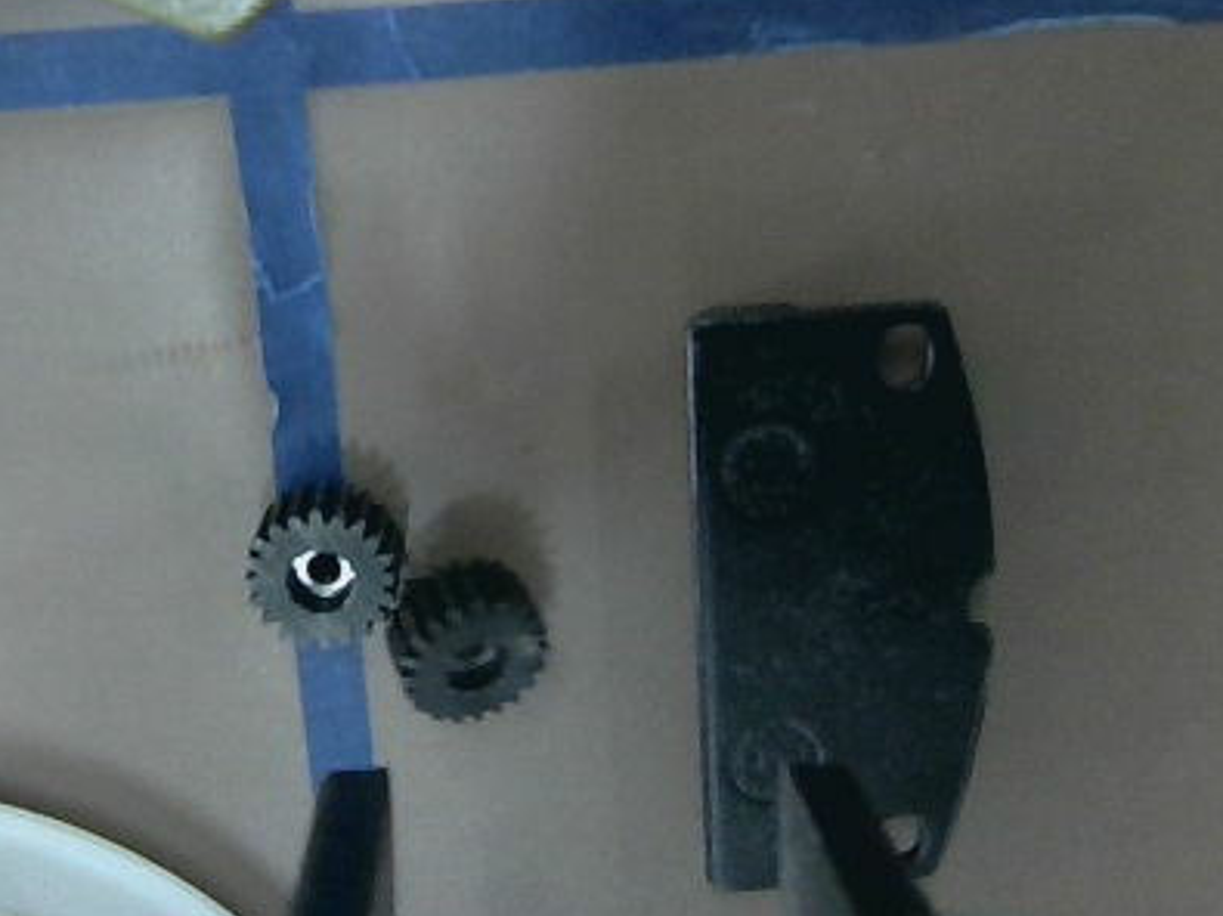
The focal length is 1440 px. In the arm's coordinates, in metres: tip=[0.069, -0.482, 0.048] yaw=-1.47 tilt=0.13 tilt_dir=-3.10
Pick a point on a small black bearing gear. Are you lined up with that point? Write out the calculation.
Small black bearing gear: pixel (469, 632)
Spot straight below the gripper: (561, 641)
Offset right in the picture ≈ -0.014 m
Offset up in the picture ≈ 0.005 m
Picture right, in the arm's axes = (cos(yaw), sin(yaw)) = (cos(-1.47), sin(-1.47)) = (0.101, -0.995)
Picture up, in the arm's axes = (-sin(yaw), cos(yaw)) = (0.995, 0.101)
Move = offset right * picture right + offset up * picture up = -0.014 * (0.101, -0.995) + 0.005 * (0.995, 0.101) = (0.004, 0.014) m
Goal = tip + move = (0.069, -0.482) + (0.004, 0.014) = (0.073, -0.468) m
Distance to move = sqrt(0.004^2 + 0.014^2) = 0.015 m
Lined up (within 0.02 m)? 0.015 < 0.02, so yes
